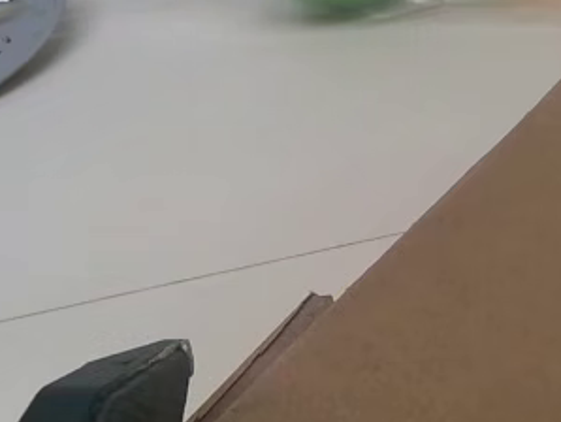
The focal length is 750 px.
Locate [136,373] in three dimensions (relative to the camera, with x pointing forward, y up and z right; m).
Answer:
(0.086, -0.018, -0.016)

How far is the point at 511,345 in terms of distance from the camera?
11.1 cm

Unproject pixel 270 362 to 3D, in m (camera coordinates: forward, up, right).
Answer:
(0.114, -0.023, -0.002)

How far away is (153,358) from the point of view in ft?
0.292

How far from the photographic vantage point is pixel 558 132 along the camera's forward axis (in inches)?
5.47

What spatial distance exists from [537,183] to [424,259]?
2.8 centimetres

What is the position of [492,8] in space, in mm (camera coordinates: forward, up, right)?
(370, 98, 103)

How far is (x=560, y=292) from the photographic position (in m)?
0.117

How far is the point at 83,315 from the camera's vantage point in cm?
25.8

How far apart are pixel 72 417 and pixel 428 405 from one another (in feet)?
0.167

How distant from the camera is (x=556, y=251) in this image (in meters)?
0.122

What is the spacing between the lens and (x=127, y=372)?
0.085m

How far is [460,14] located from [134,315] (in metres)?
0.220

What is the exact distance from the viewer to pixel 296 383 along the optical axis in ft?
0.346

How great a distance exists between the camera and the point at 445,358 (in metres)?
0.108
